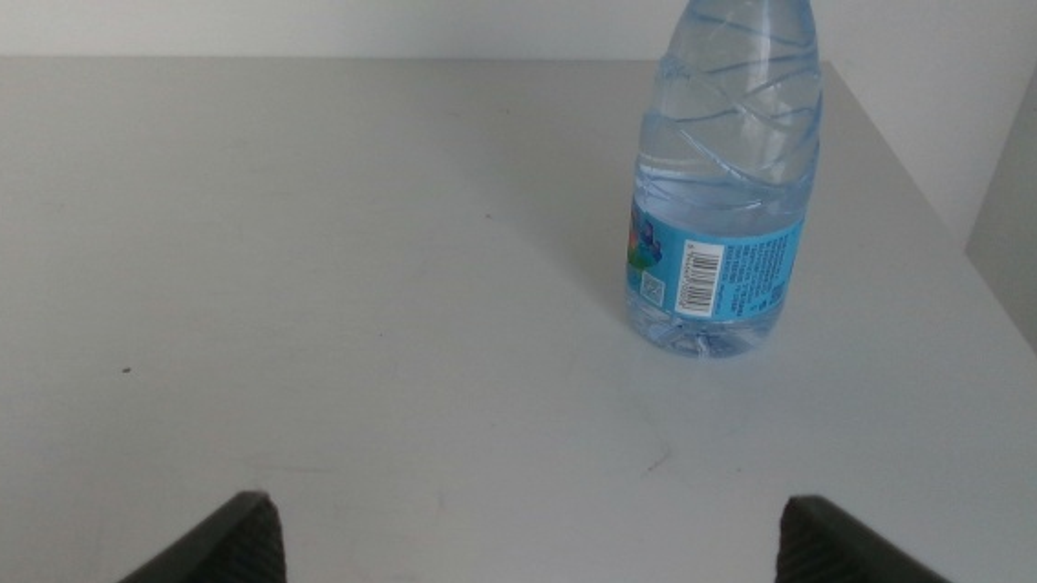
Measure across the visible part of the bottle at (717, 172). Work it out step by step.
True size ≈ 6.4 cm
Endpoints: (637, 158), (812, 189)
Size in the image = √((812 − 637)² + (189 − 158)²) = 178 px
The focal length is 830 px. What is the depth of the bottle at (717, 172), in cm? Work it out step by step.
Distance from the camera = focal length × true size ÷ size in the image = 830 × 6.4 ÷ 178 = 29.8 cm
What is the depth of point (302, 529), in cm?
28.0
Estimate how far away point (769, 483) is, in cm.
29.5
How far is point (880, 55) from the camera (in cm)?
59.4
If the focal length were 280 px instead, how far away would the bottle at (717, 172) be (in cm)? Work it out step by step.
Distance from the camera = focal length × true size ÷ size in the image = 280 × 6.4 ÷ 178 = 10.1 cm
